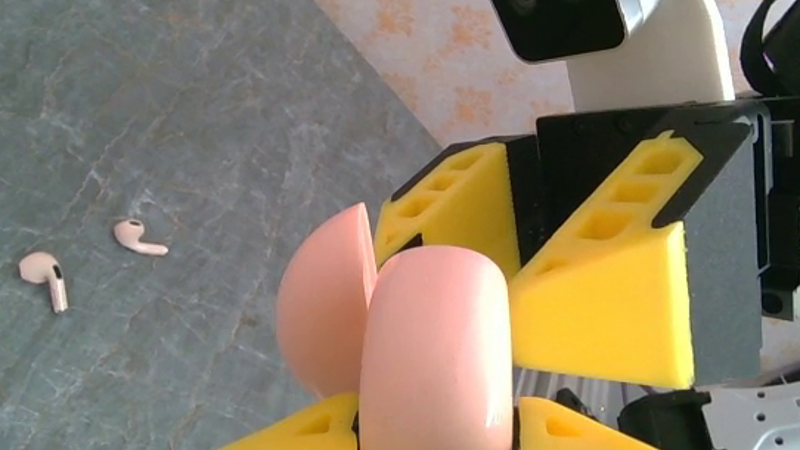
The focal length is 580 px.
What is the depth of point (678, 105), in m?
0.160
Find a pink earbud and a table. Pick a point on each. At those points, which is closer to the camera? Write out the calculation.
Pink earbud: at (135, 235), depth ≈ 33.8 cm
Table: at (146, 53), depth ≈ 42.7 cm
Comparison: 33.8 < 42.7
Answer: pink earbud
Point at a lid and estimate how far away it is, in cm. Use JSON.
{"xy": [325, 304], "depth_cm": 9.2}
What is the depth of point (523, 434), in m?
0.075
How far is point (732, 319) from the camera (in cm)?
12.5
